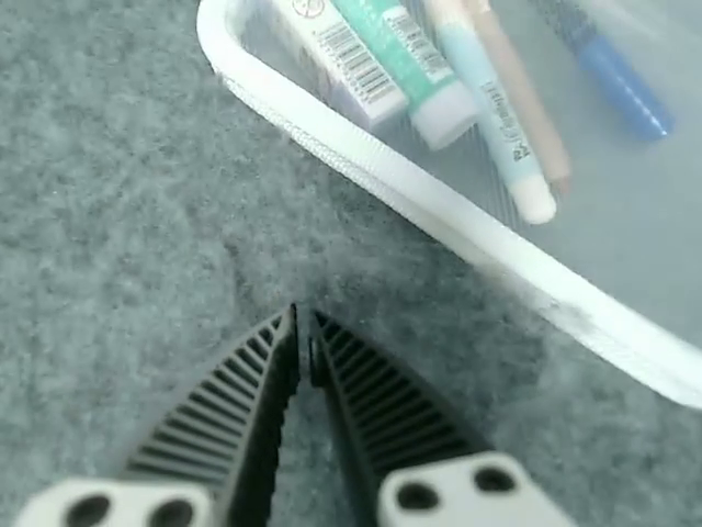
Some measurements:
sensor-to-tubes near (384, 56) distance ... 0.171 metres.
3D dist the point at (631, 126) to the tubes near (384, 56) ... 0.090 metres.
nearer of the point at (296, 500) and the point at (182, 424) ... The point at (182, 424).
the point at (452, 90) range from camera ... 0.164 metres.
the point at (631, 126) depth value ... 0.174 metres.
the point at (151, 65) z distance from camera ... 0.182 metres.
viewer distance to the point at (88, 177) ... 0.173 metres.
